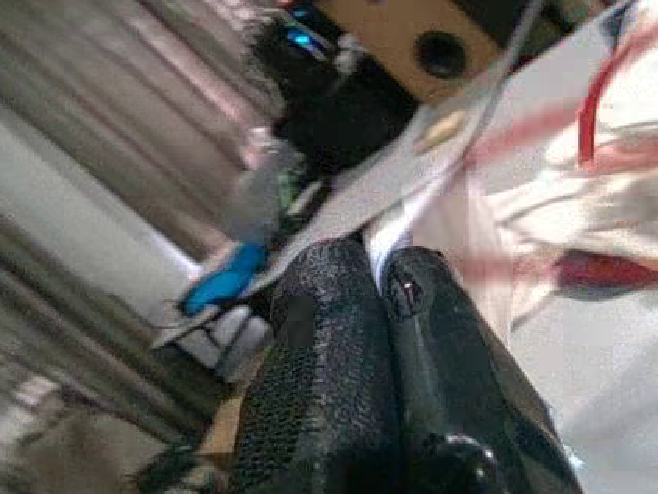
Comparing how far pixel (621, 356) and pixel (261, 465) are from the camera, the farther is pixel (621, 356).
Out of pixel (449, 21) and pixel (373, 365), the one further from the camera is pixel (449, 21).
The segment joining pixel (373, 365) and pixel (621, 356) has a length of 42.2 cm.
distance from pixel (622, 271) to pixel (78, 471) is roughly 101.0 cm
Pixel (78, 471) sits 113.2 cm from the camera.
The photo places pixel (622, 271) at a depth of 47.6 cm.
